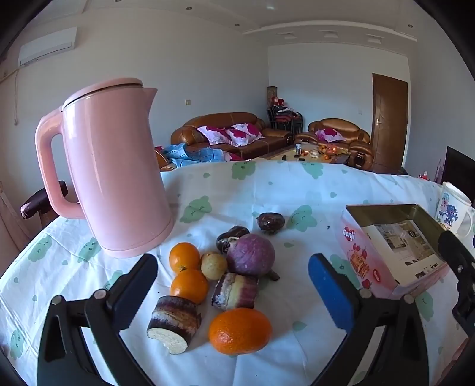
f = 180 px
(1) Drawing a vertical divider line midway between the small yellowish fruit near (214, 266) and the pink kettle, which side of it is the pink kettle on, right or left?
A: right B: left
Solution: B
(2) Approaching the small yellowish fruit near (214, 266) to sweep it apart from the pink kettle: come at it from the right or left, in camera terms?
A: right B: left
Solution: B
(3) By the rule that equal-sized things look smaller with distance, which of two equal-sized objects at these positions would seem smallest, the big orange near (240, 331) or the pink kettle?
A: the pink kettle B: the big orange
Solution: A
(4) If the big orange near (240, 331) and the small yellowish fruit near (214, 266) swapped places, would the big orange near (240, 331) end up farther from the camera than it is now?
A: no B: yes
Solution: B
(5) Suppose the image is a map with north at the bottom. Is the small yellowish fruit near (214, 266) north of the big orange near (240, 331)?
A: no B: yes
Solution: A
